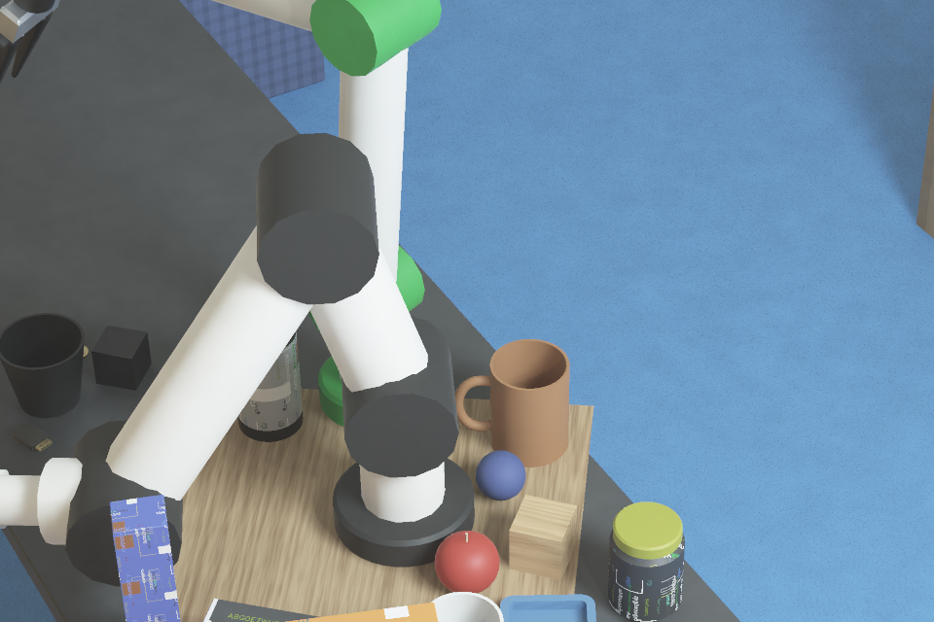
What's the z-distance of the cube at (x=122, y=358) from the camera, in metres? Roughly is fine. about 2.4 meters
